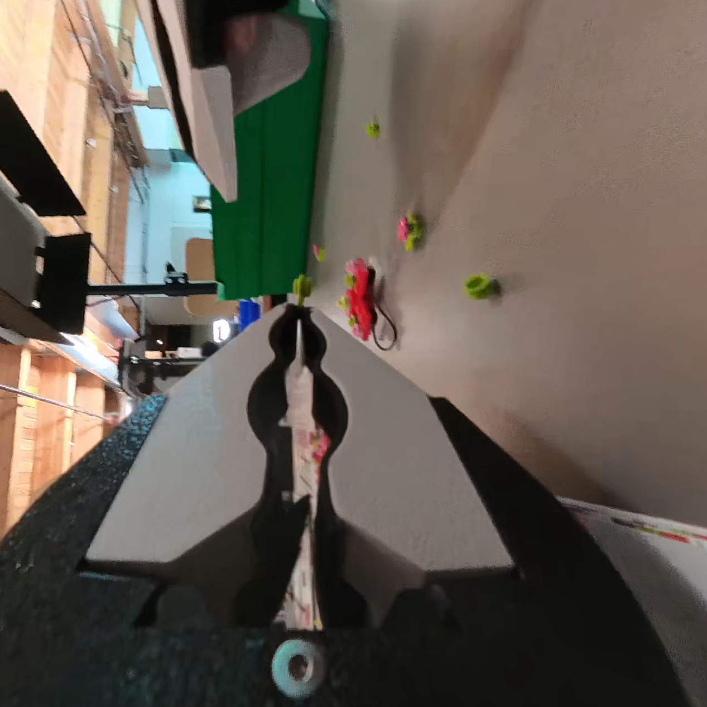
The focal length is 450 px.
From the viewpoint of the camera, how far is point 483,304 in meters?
0.140

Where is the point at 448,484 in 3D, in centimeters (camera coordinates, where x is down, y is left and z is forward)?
(2.2, -1.5, 7.9)

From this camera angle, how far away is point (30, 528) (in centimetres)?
6.2

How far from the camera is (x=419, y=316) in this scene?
18.9 cm

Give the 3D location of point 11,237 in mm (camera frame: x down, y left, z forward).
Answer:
(-164, 483, 571)

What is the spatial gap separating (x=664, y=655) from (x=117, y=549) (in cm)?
7.2

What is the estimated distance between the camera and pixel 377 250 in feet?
0.803

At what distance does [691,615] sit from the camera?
0.078 meters

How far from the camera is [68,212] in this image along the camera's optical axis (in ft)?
2.108

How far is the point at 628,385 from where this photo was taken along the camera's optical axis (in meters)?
0.092

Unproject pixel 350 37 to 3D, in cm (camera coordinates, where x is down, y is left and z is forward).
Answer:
(-20.7, 0.5, 29.7)

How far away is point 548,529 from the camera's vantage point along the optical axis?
7.4cm

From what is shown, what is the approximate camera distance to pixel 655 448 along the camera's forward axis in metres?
0.086
